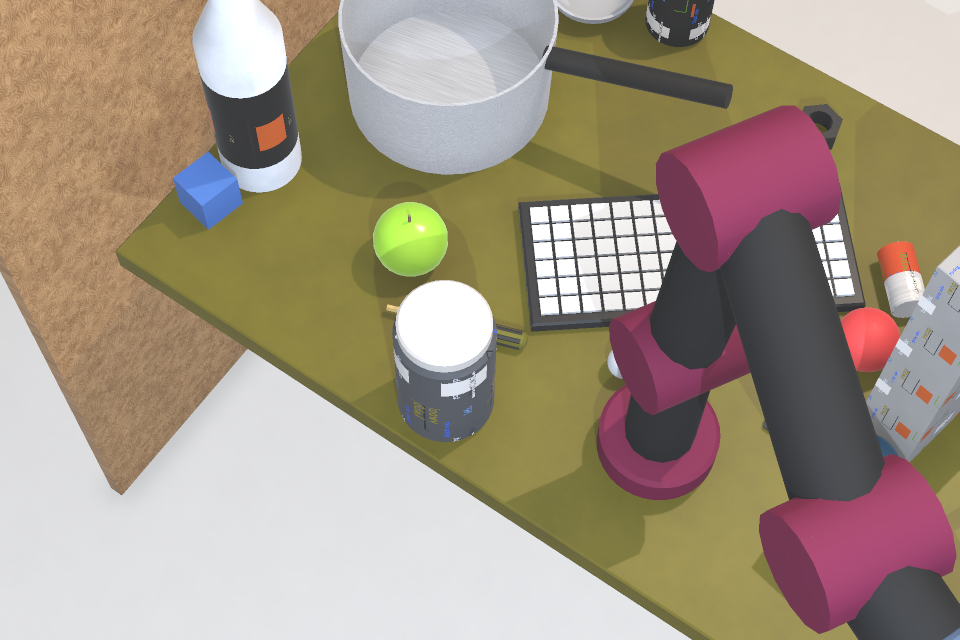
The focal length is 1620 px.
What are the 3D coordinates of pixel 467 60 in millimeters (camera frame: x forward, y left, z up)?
(1583, 12, 254)

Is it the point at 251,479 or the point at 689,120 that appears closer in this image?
the point at 689,120

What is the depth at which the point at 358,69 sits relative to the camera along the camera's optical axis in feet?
4.728

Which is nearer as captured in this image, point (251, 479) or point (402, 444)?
point (402, 444)

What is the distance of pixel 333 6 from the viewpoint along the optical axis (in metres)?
2.054

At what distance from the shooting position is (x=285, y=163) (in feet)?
4.897

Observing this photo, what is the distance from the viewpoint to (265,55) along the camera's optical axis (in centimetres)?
135.2

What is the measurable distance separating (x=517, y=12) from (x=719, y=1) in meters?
1.230

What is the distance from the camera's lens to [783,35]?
2692mm

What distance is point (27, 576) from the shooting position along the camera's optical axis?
224.4 cm

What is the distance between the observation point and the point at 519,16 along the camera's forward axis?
1575mm

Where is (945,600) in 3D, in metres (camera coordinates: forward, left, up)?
(0.928, -0.266, -0.161)

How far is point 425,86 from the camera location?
156.8 cm

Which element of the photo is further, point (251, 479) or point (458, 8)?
point (251, 479)

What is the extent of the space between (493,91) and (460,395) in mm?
380

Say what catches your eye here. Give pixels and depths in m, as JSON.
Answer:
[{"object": "ball", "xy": [870, 337], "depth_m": 1.389}, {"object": "cube", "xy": [208, 190], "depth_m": 1.467}]

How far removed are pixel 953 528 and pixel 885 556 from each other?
47.8 cm

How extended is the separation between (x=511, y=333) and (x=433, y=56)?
32.0 centimetres
